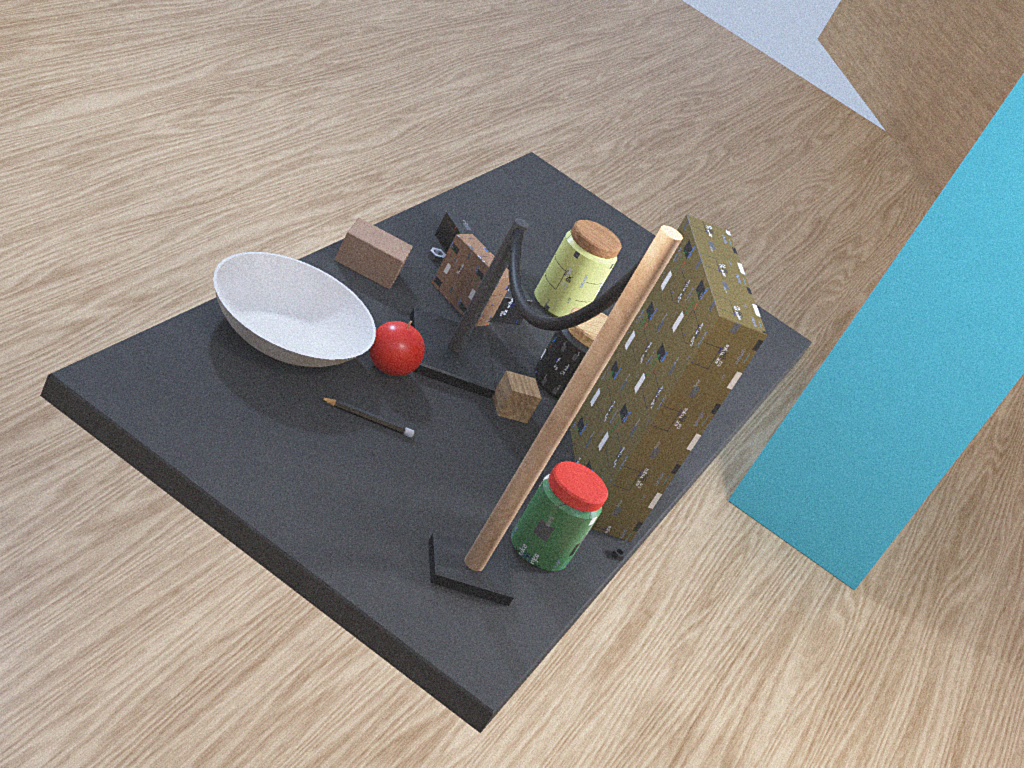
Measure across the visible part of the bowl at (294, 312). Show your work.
Actual size ≈ 18.2 cm
Edges: (214, 272), (367, 349)
Apparent size = sqrt((367 - 214)^2 + (349 - 272)^2) = 171 px
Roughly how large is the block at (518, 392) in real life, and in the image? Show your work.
Actual size ≈ 5.1 cm
Edges: (511, 418), (523, 375)
Apparent size = sqrt((523 - 511)^2 + (418 - 375)^2) = 45 px
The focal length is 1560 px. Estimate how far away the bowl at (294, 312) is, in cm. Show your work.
Depth = focal length * actual size / apparent size = 1560 * 18.2 / 171 = 166.0 cm
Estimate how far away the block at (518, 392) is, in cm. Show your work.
Depth = focal length * actual size / apparent size = 1560 * 5.1 / 45 = 176.8 cm
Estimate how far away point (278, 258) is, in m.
1.730
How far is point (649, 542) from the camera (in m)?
2.989
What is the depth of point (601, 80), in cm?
499.8
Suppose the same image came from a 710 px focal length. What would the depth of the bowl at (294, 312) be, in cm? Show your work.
Depth = focal length * actual size / apparent size = 710 * 18.2 / 171 = 75.6 cm
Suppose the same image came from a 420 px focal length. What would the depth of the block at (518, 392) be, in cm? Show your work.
Depth = focal length * actual size / apparent size = 420 * 5.1 / 45 = 47.6 cm
